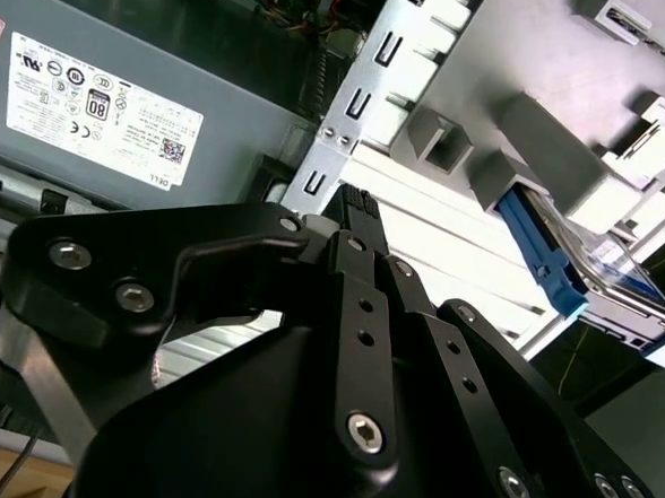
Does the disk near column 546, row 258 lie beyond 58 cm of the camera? No
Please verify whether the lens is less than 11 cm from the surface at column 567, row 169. No
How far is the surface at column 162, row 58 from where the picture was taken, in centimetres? 17.4 cm
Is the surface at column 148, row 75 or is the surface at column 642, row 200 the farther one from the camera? The surface at column 642, row 200
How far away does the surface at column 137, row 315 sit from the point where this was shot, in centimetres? 6.8 cm
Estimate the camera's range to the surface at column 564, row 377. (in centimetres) 174.7 cm
